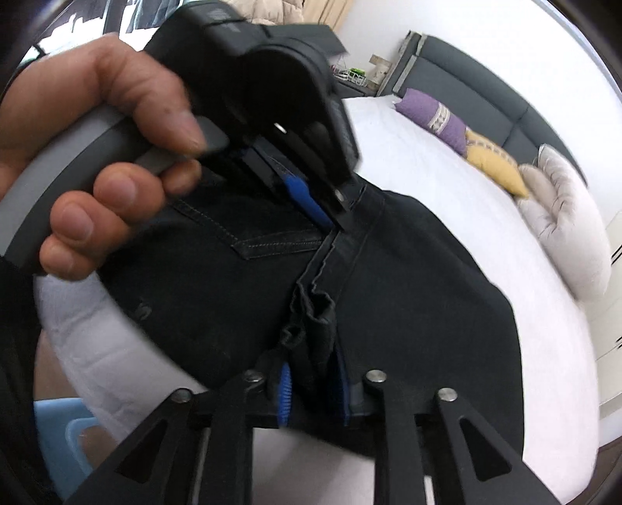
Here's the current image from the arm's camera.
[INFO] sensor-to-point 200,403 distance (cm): 6.1
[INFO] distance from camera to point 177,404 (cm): 5.7
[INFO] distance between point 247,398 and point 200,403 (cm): 1.6
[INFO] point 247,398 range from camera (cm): 6.5
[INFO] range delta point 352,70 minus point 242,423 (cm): 149.6
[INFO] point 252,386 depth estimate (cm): 6.9
